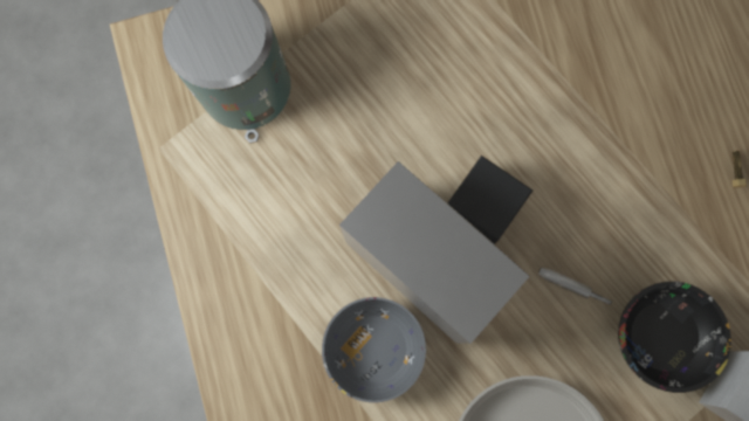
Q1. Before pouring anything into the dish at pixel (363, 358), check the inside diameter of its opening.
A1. Approximately 0.072 m

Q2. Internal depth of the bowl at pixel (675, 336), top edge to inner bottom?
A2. Approximately 0.020 m

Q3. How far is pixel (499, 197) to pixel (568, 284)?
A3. Approximately 0.090 m

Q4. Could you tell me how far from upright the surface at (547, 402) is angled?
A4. Approximately 90°

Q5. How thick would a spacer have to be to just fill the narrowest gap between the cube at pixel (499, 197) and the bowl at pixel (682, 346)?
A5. Approximately 0.104 m

